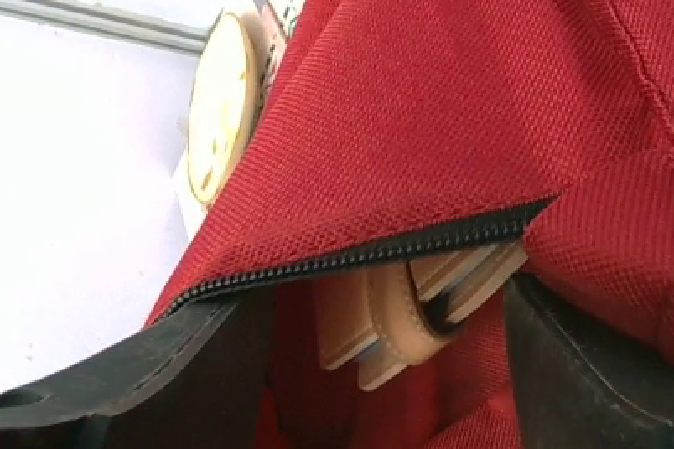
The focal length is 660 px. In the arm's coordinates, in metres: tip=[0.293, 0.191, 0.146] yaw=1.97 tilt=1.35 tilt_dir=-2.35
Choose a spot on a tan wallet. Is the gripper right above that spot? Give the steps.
Tan wallet: pixel (371, 309)
Where the gripper would land: (390, 286)
Gap right in the image ~ -0.008 m
Gap up in the image ~ -0.004 m
Image right, in the arm's axes = (cos(yaw), sin(yaw)) = (cos(1.97), sin(1.97)) = (-0.389, 0.921)
Image up, in the arm's axes = (-sin(yaw), cos(yaw)) = (-0.921, -0.389)
Move = gap right * image right + gap up * image up = -0.008 * (-0.389, 0.921) + (-0.004) * (-0.921, -0.389) = (0.007, -0.006) m
Goal = tip + move = (0.293, 0.191) + (0.007, -0.006) = (0.300, 0.185) m
Distance to move = sqrt(0.007**2 + (-0.006)**2) = 0.009 m
Lined up (within 0.02 m)? 0.009 < 0.02, so yes
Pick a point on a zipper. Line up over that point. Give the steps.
Zipper: pixel (502, 225)
Where the gripper would land: (390, 286)
Gap right in the image ~ 0.040 m
Gap up in the image ~ 0.007 m
Image right, in the arm's axes = (cos(yaw), sin(yaw)) = (cos(1.97), sin(1.97)) = (-0.389, 0.921)
Image up, in the arm's axes = (-sin(yaw), cos(yaw)) = (-0.921, -0.389)
Move = gap right * image right + gap up * image up = 0.040 * (-0.389, 0.921) + 0.007 * (-0.921, -0.389) = (-0.022, 0.034) m
Goal = tip + move = (0.293, 0.191) + (-0.022, 0.034) = (0.271, 0.225) m
Distance to move = sqrt((-0.022)**2 + 0.034**2) = 0.040 m
Already lined up (within 0.02 m)? 0.040 >= 0.02, so no
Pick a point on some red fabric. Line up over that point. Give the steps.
Red fabric: pixel (651, 19)
Where the gripper would land: (390, 286)
Gap right in the image ~ 0.054 m
Gap up in the image ~ 0.050 m
Image right, in the arm's axes = (cos(yaw), sin(yaw)) = (cos(1.97), sin(1.97)) = (-0.389, 0.921)
Image up, in the arm's axes = (-sin(yaw), cos(yaw)) = (-0.921, -0.389)
Move = gap right * image right + gap up * image up = 0.054 * (-0.389, 0.921) + 0.050 * (-0.921, -0.389) = (-0.067, 0.030) m
Goal = tip + move = (0.293, 0.191) + (-0.067, 0.030) = (0.226, 0.221) m
Distance to move = sqrt((-0.067)**2 + 0.030**2) = 0.073 m
Already lined up (within 0.02 m)? 0.073 >= 0.02, so no
